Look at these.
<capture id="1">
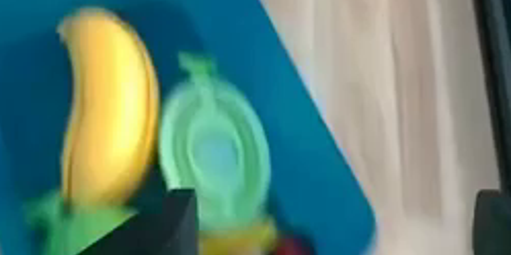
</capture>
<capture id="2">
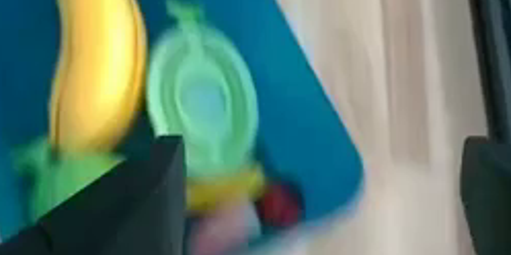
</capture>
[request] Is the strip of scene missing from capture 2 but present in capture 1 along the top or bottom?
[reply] top
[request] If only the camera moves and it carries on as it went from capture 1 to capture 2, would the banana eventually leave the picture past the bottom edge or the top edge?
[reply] the top edge
